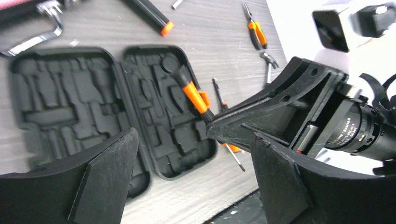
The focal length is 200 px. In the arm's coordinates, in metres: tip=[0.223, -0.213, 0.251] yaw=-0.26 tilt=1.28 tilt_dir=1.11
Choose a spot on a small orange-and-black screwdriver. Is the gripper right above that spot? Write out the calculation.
Small orange-and-black screwdriver: pixel (194, 96)
Spot straight below the gripper: (117, 164)
Gap right in the image ≈ 0.014 m
Gap up in the image ≈ 0.045 m
Image right, in the arm's axes = (cos(yaw), sin(yaw)) = (cos(-0.26), sin(-0.26)) = (0.966, -0.257)
Image up, in the arm's axes = (-sin(yaw), cos(yaw)) = (0.257, 0.966)
Move = gap right × image right + gap up × image up = 0.014 × (0.966, -0.257) + 0.045 × (0.257, 0.966) = (0.025, 0.040) m
Target = tip + move = (0.223, -0.213) + (0.025, 0.040) = (0.248, -0.173) m
Length of the move = √(0.025² + 0.040²) = 0.047 m
Lined up (within 0.02 m)? 0.047 ≥ 0.02, so no
